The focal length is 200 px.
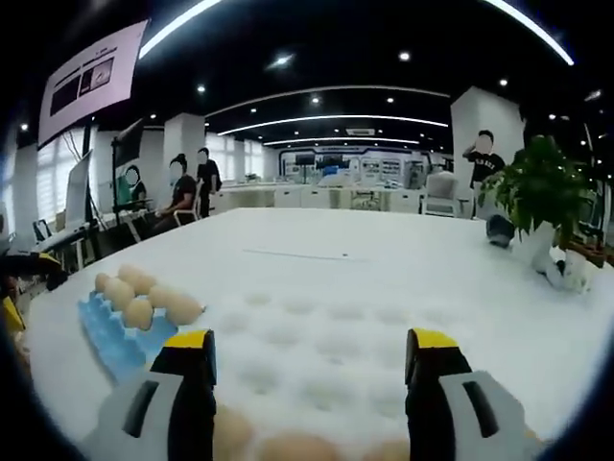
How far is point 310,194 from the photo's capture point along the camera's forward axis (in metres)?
2.65

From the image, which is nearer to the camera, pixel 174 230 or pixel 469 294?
pixel 469 294

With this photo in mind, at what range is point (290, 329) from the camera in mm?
194

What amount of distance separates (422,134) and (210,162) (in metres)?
5.47

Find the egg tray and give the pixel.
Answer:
(110,341)

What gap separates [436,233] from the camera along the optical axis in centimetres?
56.7

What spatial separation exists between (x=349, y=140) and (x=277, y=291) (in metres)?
5.67

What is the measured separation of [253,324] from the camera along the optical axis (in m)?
0.20

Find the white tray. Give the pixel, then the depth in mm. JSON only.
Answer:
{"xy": [317, 336], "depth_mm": 185}

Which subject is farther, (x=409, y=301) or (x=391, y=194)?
(x=391, y=194)

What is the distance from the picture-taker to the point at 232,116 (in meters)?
4.41

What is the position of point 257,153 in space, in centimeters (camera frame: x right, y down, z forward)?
(-159.6, -256.6, 560.8)

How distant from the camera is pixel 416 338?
3.24 inches

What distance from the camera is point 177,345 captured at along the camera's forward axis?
0.253ft

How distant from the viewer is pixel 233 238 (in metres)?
0.56

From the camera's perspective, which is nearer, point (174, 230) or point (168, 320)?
point (168, 320)

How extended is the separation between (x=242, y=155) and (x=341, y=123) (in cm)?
314.8

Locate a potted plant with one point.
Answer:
(537, 202)

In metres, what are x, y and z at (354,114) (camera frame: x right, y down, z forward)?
(1.119, -3.129, 4.376)

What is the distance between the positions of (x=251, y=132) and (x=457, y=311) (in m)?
6.46
